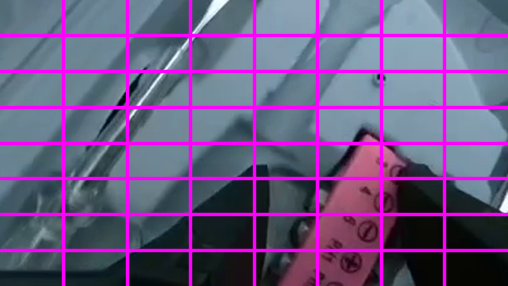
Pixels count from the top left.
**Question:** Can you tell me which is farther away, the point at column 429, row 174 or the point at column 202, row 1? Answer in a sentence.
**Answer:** The point at column 202, row 1 lies farther out.

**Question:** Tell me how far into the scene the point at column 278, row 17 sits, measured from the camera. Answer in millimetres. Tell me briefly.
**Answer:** Close to 112 millimetres.

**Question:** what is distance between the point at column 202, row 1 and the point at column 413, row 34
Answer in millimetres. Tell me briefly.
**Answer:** approx 58 millimetres

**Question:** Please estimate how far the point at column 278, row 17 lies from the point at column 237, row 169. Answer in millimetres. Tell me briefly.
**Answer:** Roughly 41 millimetres in a straight line.

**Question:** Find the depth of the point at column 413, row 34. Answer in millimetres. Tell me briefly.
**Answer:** Somewhere near 113 millimetres.

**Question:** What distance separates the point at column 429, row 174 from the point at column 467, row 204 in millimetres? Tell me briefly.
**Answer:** Just about 17 millimetres.

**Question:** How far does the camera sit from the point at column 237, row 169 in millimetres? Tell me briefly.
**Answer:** Roughly 109 millimetres from the viewpoint.

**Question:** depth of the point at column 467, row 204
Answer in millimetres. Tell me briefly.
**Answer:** About 78 millimetres from the camera.

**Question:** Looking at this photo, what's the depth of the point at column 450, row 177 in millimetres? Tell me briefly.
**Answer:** Estimated at 108 millimetres.

